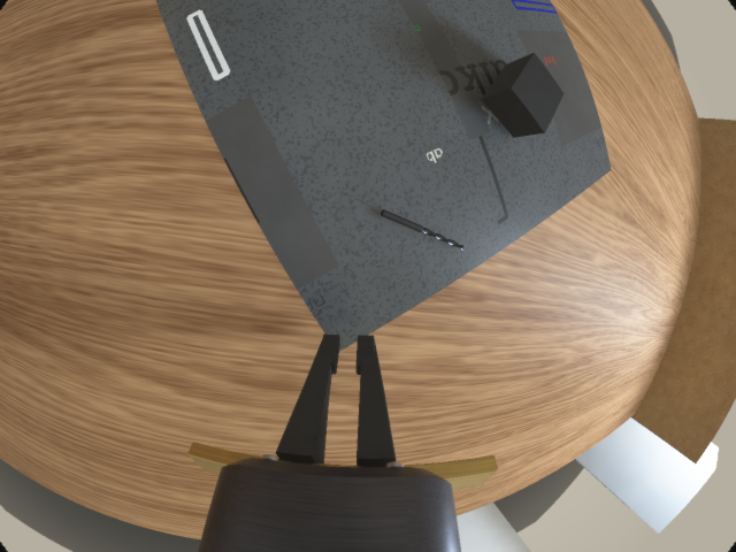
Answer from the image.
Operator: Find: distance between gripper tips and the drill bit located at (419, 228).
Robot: 6.6 centimeters
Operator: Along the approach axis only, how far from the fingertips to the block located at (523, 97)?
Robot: 4.2 centimeters
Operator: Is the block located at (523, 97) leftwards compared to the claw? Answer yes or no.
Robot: no
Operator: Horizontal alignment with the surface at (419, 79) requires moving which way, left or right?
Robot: right
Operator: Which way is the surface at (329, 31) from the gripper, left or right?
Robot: left
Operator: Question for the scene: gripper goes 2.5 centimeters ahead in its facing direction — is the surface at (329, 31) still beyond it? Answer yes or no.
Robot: yes
